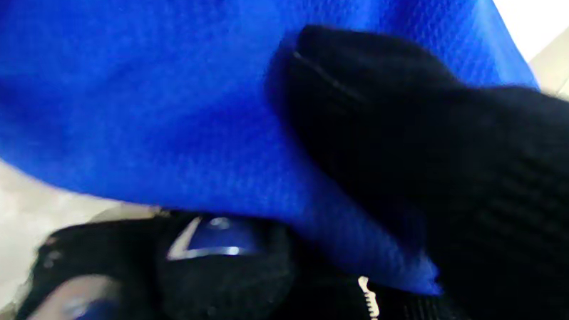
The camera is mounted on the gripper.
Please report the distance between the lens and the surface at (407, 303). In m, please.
0.100 m.

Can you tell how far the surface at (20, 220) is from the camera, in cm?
16.2 cm.

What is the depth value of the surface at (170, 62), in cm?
10.5 cm.

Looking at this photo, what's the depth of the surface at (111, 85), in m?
0.106 m.

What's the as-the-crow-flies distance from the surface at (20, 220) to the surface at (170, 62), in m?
0.107 m.

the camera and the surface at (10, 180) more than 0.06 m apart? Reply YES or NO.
YES.

